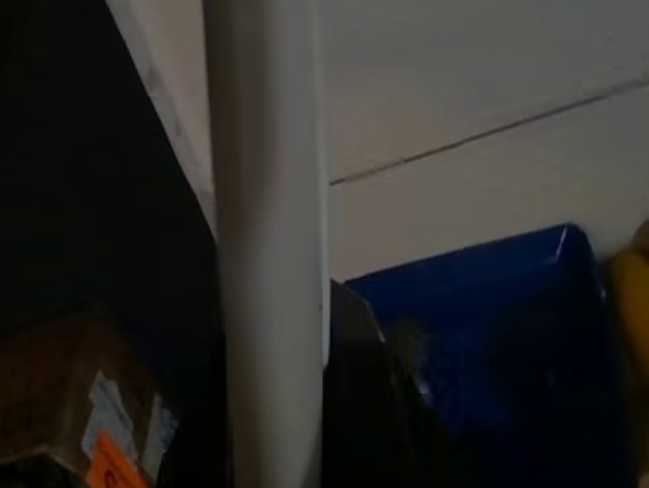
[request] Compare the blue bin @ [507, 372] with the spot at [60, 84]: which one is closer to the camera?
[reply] The spot at [60, 84]
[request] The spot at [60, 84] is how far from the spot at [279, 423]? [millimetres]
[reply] Around 599 mm
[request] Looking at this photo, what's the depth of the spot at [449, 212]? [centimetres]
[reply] Around 74.3 cm
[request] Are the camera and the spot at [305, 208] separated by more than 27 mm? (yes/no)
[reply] Yes
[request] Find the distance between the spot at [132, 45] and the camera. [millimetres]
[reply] Around 598 mm
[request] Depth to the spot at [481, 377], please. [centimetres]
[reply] Around 85.5 cm
